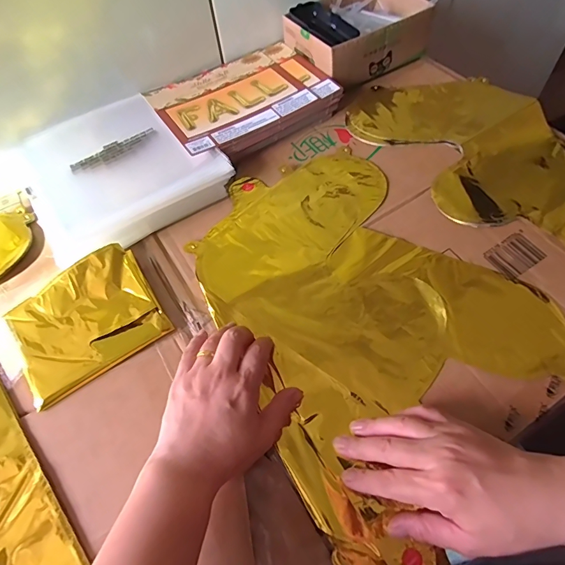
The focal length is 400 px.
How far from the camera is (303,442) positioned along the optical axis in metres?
0.344

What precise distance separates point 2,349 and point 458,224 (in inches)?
19.93

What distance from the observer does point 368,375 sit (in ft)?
1.205

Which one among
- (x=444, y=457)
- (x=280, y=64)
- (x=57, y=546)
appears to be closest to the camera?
(x=444, y=457)

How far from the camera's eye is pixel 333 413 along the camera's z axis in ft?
1.163

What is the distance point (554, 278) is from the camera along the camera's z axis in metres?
0.414

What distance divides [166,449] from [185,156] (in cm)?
35.0

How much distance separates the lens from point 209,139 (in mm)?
499

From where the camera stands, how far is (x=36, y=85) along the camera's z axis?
0.492 metres

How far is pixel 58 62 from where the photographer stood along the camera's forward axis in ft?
1.605

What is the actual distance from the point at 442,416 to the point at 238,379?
0.167 meters

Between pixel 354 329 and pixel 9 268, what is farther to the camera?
pixel 9 268

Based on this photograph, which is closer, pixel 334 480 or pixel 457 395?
pixel 334 480

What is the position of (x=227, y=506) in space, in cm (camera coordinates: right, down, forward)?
(-4.4, 18.2, 32.3)

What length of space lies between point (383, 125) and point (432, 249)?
0.668ft

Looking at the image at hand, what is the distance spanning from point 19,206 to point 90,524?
40.2 cm

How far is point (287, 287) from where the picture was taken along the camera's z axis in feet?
1.371

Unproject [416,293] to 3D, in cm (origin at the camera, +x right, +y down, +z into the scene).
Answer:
(13.7, 1.1, 40.7)

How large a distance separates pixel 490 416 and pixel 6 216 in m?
0.590

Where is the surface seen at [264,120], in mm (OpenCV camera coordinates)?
(-24, -215, 526)

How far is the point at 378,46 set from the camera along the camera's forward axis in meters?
0.561

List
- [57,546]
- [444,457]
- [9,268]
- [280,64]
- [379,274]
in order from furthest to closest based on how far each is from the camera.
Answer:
1. [280,64]
2. [9,268]
3. [379,274]
4. [57,546]
5. [444,457]
